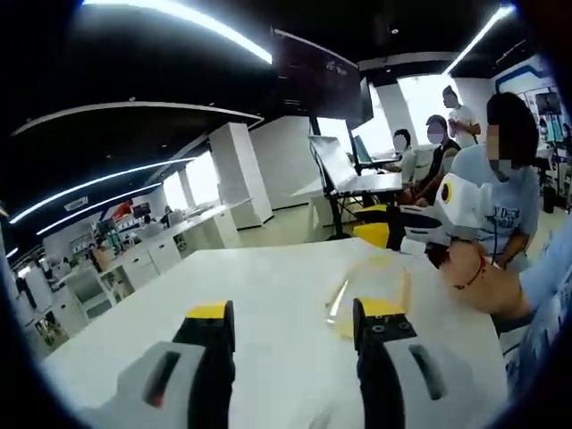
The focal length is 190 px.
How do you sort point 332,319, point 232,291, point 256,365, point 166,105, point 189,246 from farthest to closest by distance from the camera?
1. point 189,246
2. point 166,105
3. point 232,291
4. point 332,319
5. point 256,365

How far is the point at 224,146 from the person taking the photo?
4.11 m

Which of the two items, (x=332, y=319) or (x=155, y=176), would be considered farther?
(x=155, y=176)

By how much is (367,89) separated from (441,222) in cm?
133.1

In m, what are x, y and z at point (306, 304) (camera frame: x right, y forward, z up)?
(0.036, 0.397, -0.208)

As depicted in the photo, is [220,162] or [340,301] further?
[220,162]

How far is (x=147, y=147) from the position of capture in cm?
309.6

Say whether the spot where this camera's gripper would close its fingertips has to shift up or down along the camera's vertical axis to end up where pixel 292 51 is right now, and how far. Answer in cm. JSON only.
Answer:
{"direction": "up", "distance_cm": 64.1}

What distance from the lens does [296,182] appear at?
4799 millimetres

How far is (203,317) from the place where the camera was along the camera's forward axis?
8.0 centimetres

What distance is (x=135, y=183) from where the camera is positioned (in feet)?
14.58

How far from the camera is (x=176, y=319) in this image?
418 millimetres

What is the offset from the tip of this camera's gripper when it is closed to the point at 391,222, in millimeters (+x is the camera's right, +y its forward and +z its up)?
(147, 120, 37)

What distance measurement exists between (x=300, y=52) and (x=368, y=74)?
13.544 ft

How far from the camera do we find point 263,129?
15.510 ft

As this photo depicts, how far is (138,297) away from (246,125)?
4793mm

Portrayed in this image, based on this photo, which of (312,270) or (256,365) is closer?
(256,365)

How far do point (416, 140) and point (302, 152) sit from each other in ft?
9.43

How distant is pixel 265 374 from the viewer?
229 mm

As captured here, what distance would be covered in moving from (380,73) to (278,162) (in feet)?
11.60

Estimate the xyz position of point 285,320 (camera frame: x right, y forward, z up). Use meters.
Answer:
(-0.011, 0.360, -0.230)

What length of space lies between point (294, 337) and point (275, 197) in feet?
16.00

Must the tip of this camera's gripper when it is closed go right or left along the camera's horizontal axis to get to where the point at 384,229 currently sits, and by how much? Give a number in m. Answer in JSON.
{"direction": "right", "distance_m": 0.121}

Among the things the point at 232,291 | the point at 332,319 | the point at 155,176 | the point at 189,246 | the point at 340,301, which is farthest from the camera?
the point at 155,176

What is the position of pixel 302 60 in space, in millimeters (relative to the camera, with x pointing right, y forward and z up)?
(45, 540, 579)

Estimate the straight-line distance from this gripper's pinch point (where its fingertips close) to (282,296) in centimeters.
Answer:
36.3

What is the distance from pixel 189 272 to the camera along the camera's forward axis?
0.76m
